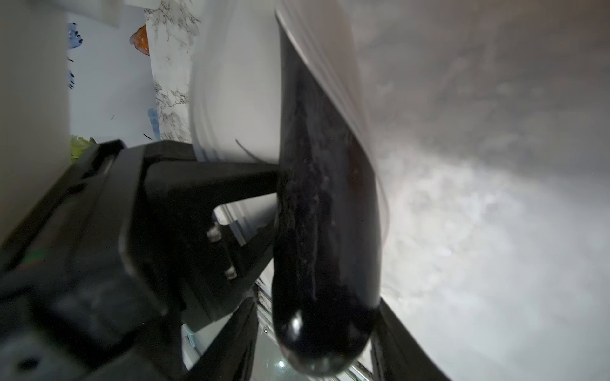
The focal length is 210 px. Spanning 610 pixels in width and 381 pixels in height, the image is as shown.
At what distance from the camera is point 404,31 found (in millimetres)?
149

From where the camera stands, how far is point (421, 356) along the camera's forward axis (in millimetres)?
64

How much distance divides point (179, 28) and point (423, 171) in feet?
1.280

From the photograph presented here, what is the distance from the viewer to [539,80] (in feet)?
0.383

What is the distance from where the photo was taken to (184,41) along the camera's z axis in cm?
32.3

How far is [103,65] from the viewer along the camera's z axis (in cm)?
41.1

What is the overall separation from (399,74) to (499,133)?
74mm

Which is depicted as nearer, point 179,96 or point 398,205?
point 398,205

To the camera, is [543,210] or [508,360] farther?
[508,360]

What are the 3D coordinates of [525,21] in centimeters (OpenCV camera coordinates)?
(11.9, -8.5, 11.5)

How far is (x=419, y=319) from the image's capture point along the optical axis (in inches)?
7.46

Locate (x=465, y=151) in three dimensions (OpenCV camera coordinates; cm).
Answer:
(10.7, -2.3, 14.3)

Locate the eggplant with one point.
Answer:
(323, 231)

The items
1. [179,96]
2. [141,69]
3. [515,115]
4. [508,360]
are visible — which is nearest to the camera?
[515,115]

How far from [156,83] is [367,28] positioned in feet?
1.425

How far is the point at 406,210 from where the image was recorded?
176 millimetres

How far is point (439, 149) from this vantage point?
152 millimetres

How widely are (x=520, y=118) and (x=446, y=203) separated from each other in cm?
6.2
